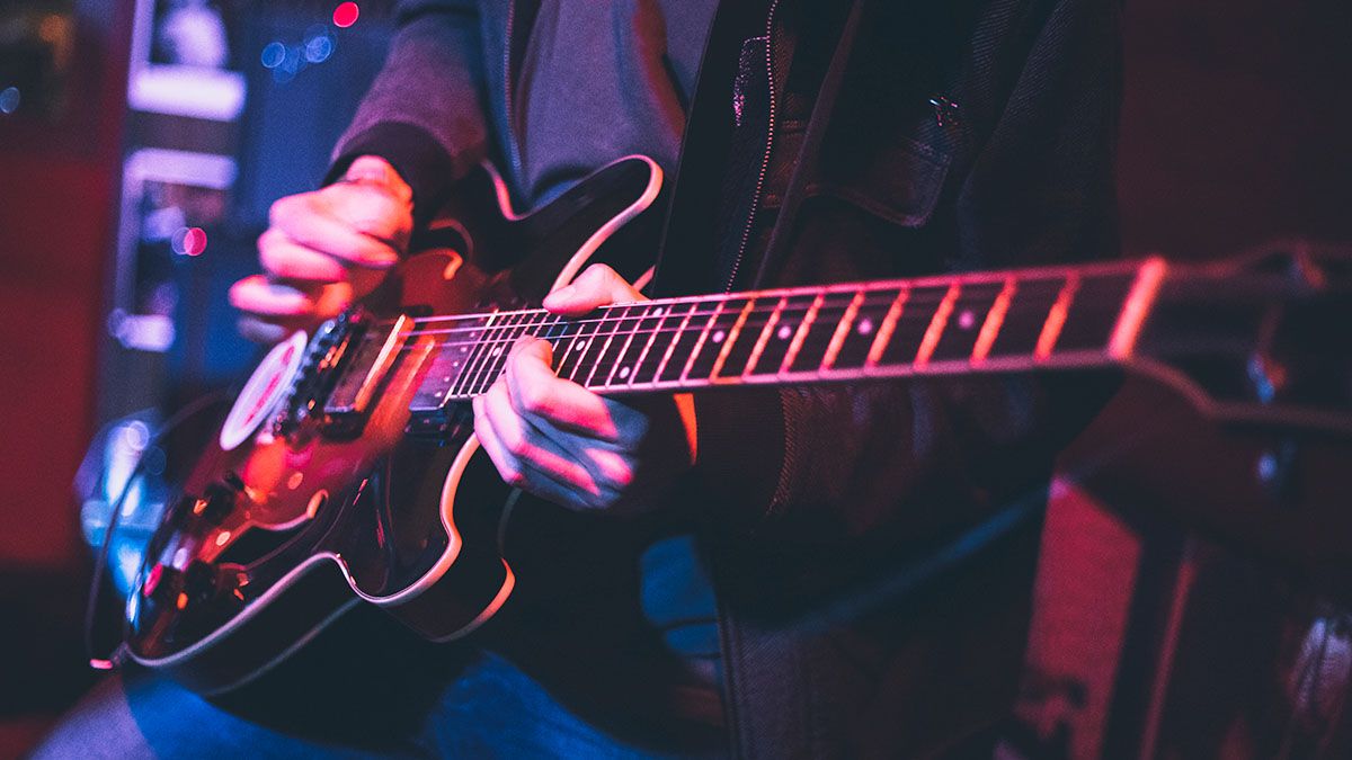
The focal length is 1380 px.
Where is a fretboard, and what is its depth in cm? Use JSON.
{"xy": [812, 330], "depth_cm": 73.1}
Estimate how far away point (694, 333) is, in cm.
77.5
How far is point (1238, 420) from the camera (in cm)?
62.0
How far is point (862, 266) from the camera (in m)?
0.976
